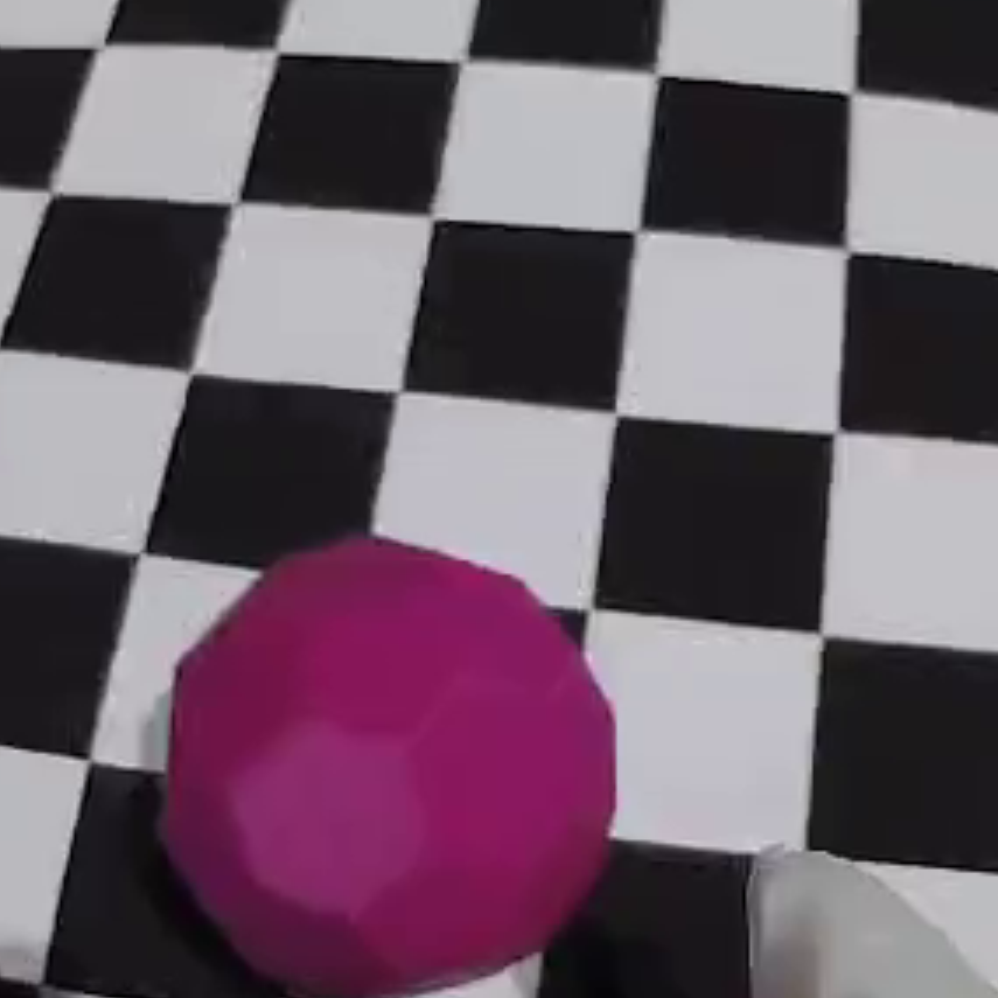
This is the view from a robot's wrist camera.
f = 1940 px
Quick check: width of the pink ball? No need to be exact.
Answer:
3 centimetres
